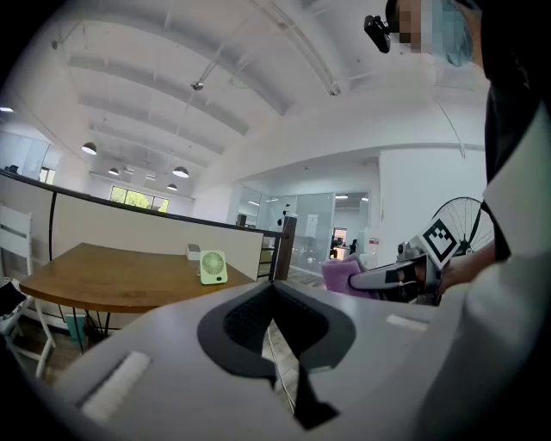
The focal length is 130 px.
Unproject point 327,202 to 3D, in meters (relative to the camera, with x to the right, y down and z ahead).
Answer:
(1.594, -0.455, 3.574)

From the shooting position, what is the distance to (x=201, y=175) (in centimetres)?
541.8

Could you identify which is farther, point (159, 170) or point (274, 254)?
point (159, 170)

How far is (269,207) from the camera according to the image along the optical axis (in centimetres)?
497.7

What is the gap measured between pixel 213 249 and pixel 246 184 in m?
3.715

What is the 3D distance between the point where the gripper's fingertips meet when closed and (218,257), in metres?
0.600

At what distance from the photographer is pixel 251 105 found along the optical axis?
8.164 feet

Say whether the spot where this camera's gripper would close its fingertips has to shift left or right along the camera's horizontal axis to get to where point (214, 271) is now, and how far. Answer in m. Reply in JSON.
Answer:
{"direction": "left", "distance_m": 0.285}

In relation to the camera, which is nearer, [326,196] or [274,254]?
[274,254]

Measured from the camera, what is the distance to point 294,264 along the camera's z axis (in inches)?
154.49

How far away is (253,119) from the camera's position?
9.772ft

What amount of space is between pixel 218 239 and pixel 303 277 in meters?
2.706

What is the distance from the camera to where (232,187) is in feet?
12.917

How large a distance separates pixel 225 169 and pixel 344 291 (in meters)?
4.459

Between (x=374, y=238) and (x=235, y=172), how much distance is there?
363.2 cm

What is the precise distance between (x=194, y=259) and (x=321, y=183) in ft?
12.346

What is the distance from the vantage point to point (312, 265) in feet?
11.606

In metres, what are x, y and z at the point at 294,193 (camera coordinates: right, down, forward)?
(0.722, -0.850, 4.287)

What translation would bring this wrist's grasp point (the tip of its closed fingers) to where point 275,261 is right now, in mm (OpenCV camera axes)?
(27, 553, 1661)

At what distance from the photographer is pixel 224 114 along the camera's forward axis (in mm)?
2850

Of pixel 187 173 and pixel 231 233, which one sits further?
pixel 187 173

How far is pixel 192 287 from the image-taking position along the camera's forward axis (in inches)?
18.35

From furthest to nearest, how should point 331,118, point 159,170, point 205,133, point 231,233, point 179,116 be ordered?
point 159,170, point 205,133, point 179,116, point 331,118, point 231,233

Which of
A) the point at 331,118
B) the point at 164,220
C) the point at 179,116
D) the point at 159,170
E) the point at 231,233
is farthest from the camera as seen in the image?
the point at 159,170

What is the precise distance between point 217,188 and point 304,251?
3.660 m

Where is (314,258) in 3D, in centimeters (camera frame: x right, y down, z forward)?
(121.3, 116.6, 354.6)

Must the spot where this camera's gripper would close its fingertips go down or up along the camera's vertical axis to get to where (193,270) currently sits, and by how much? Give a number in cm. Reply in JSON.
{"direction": "down", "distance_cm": 23.8}
